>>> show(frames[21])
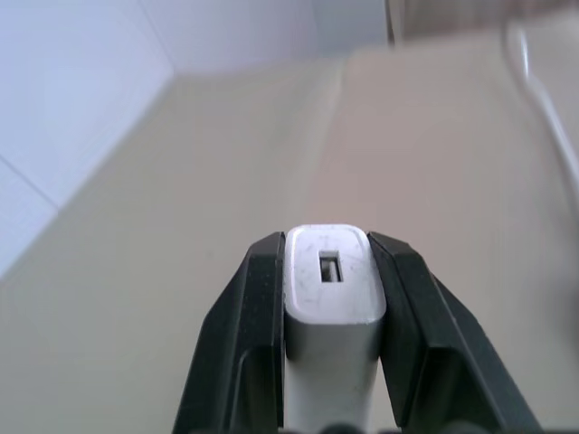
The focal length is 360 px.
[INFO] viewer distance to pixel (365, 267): 3.2 inches
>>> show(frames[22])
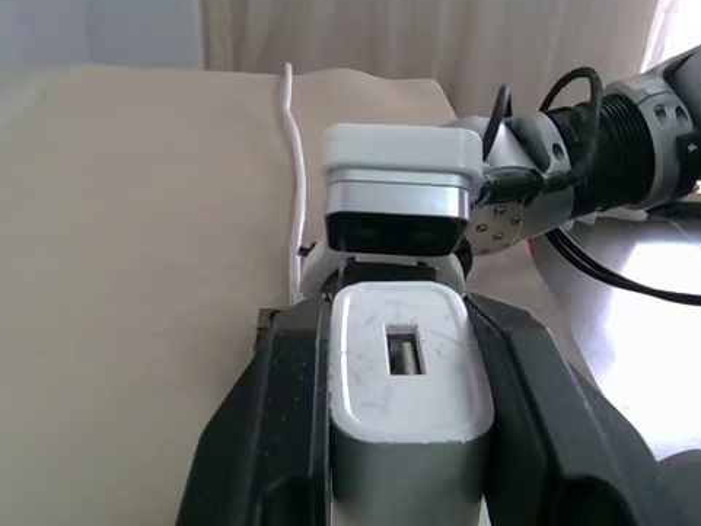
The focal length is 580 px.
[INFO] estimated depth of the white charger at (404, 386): 3.0 inches
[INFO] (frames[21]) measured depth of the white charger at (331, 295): 3.0 inches
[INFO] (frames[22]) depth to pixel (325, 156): 6.1 inches
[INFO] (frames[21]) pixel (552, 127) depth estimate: 14.7 inches
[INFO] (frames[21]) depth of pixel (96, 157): 23.1 inches
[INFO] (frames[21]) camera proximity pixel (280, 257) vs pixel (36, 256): Pixel (280, 257)
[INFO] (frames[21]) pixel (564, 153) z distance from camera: 13.6 inches
